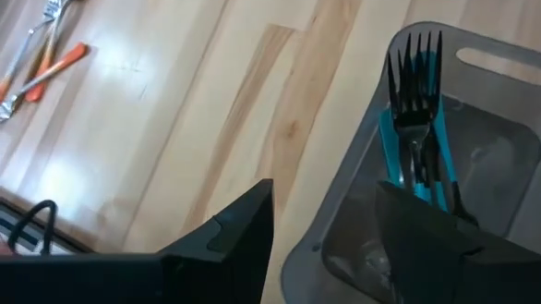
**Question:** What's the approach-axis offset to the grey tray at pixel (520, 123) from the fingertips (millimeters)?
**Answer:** Roughly 130 millimeters.

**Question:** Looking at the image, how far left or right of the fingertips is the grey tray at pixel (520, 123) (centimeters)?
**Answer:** Right by 16.6 centimeters.

